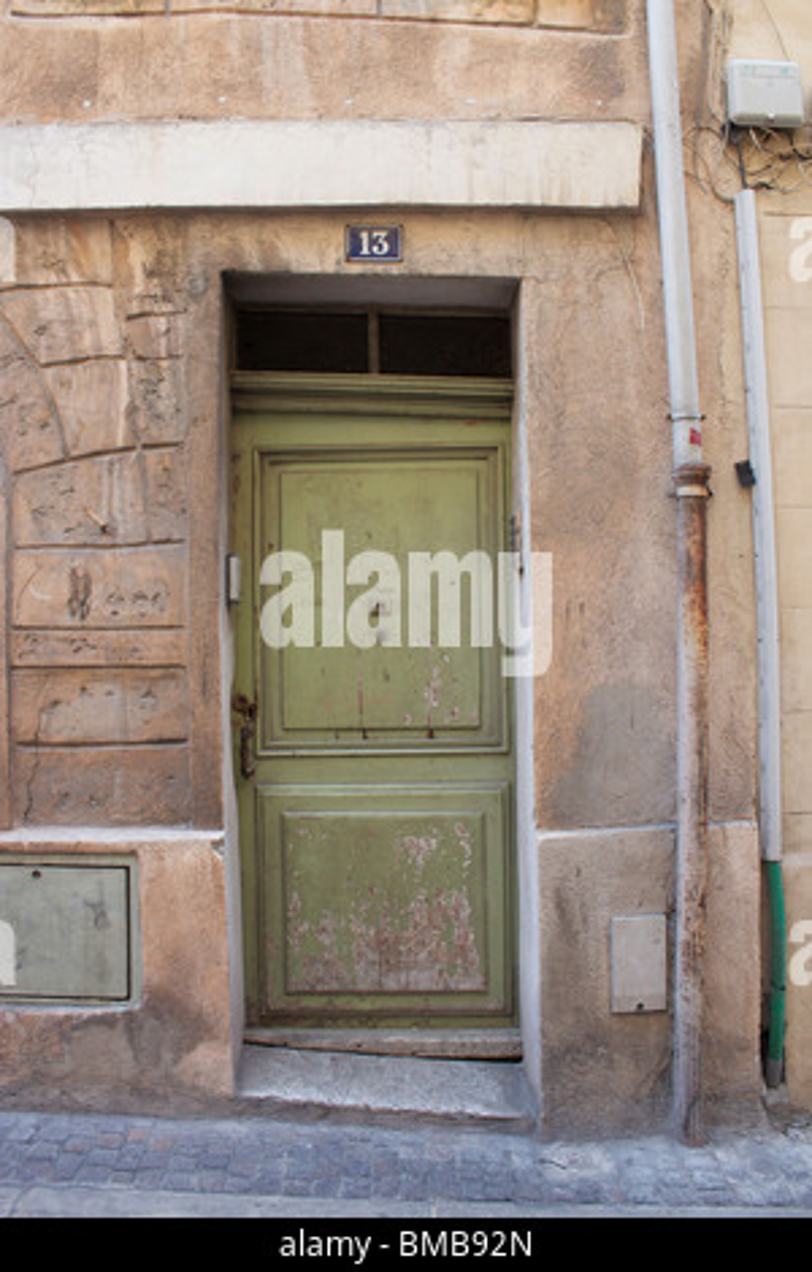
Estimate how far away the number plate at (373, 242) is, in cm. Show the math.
Edge pixels: (345, 244), (402, 244)
Actual size ~ 21.1 cm
Size in the image = 402 - 345 = 57 px
Focal length ~ 960 px
Distance from the camera = focal length * actual size / size in the image = 960 * 21.1 / 57 = 355.4 cm
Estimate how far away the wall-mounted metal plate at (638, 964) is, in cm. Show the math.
Edge pixels: (639, 915), (638, 1013)
Actual size ~ 35.8 cm
Size in the image = sqrt((639 - 638)**2 + (1013 - 915)**2) = 98 px
Distance from the camera = focal length * actual size / size in the image = 960 * 35.8 / 98 = 350.7 cm
